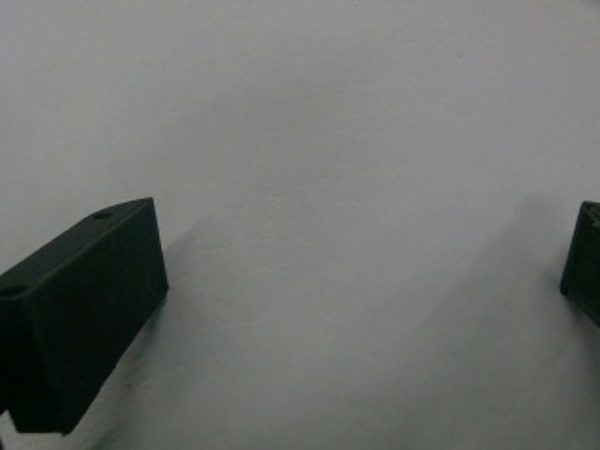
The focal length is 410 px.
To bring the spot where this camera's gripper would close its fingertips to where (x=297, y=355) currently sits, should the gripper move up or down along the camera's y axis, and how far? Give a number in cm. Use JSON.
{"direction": "down", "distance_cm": 2.7}

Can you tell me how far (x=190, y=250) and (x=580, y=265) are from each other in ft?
0.28

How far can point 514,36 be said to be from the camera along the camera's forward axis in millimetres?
125

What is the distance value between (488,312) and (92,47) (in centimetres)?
13.8

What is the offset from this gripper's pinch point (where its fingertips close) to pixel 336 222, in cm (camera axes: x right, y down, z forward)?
(-1.1, -0.3, -0.6)

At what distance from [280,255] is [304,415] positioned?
0.04m

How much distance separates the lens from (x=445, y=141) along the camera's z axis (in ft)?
0.36

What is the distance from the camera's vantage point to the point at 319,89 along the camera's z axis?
121mm

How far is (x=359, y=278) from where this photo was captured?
0.10 m

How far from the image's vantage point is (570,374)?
85 millimetres

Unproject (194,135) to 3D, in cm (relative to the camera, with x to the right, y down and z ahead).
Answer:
(-2.9, -2.5, 11.7)

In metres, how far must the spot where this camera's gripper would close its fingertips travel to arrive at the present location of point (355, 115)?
0.04

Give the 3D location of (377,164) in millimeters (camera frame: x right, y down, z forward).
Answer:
(21, -17, 110)

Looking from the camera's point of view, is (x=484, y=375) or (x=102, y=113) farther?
(x=102, y=113)

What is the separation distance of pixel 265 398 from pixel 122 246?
0.04 metres

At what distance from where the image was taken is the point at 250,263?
0.331 ft

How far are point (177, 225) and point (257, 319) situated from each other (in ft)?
0.11

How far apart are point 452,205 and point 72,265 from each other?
85 millimetres

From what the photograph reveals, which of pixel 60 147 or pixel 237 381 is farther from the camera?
pixel 60 147

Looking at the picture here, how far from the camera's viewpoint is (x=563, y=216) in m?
0.10

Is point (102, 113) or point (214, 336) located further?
point (102, 113)

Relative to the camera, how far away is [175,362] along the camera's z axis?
3.65 inches

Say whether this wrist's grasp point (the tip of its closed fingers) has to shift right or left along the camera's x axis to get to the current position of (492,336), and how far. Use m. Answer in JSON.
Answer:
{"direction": "right", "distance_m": 0.024}

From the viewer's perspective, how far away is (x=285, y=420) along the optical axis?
0.283 feet

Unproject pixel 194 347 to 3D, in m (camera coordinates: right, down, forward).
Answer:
(-0.023, 0.028, 0.094)
